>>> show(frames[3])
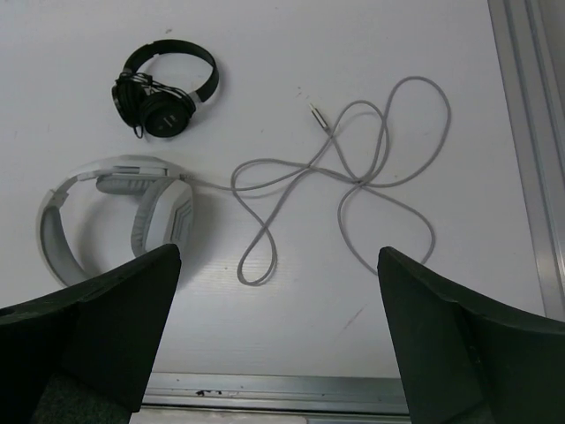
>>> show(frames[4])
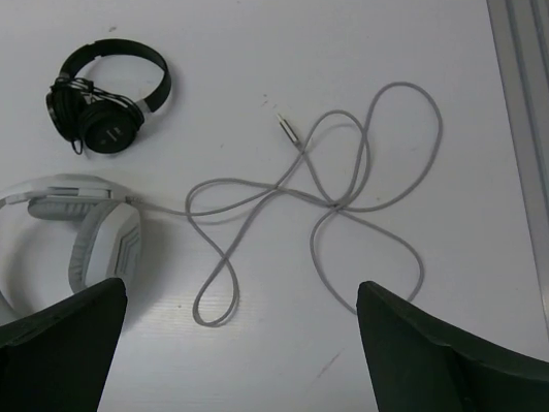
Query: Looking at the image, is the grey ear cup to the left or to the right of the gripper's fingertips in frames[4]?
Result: left
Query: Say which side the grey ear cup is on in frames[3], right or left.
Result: left
